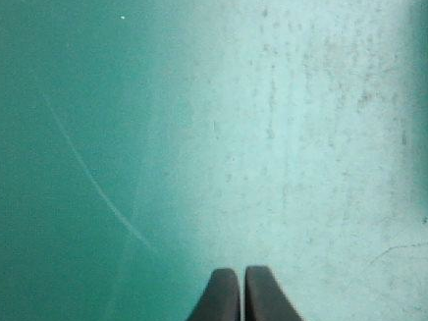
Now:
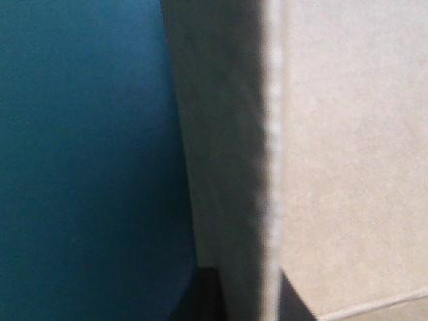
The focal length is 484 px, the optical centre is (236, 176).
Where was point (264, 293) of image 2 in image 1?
moved
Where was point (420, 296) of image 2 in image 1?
out of view
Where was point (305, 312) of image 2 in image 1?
on the gripper
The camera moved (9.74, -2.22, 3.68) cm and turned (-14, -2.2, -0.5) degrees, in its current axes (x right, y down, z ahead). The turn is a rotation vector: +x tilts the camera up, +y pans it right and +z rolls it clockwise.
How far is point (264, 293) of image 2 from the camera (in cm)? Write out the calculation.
Same point in image 1: it moved, so can't triangulate
Estimated depth ~ 7.8 cm
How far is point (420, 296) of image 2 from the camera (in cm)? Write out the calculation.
Same point in image 1: out of view, so can't triangulate
Estimated depth ~ 24.0 cm
